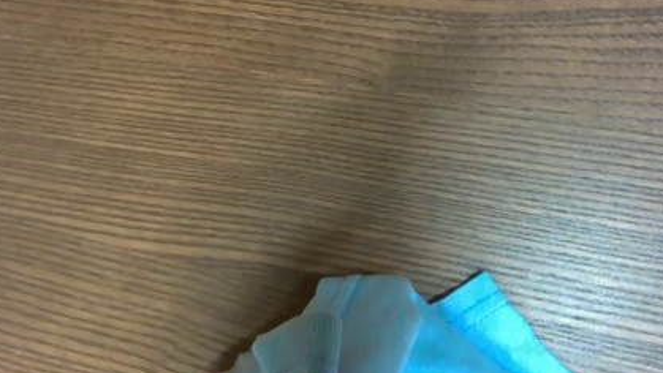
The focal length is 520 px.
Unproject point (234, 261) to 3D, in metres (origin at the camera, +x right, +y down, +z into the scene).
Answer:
(-0.044, 0.034, 0.231)

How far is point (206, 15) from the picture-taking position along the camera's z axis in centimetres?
24.8

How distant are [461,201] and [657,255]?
0.252ft

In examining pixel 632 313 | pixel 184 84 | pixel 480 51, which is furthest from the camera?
pixel 184 84

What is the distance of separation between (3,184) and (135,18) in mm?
108

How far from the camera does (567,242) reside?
8.09 inches

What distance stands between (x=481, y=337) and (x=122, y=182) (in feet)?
0.58

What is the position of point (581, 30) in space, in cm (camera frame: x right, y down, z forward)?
(10.1, -6.3, 21.5)

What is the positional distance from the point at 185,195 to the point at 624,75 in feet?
0.63

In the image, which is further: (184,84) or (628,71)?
(184,84)

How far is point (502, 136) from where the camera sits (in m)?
0.22

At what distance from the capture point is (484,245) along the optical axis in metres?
0.21

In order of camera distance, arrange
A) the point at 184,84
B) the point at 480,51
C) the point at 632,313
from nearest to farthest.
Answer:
the point at 632,313
the point at 480,51
the point at 184,84

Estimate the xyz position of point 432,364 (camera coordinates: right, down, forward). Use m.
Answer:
(0.040, 0.071, 0.201)

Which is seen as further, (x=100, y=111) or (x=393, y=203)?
(x=100, y=111)

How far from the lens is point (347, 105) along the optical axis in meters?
0.23

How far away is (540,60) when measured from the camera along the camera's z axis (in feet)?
0.71

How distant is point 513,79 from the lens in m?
0.22

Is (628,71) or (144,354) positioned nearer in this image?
(628,71)

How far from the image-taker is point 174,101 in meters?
0.25

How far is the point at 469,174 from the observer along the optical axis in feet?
0.71

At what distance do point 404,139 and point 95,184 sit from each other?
150 millimetres

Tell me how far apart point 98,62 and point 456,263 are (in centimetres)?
19.6
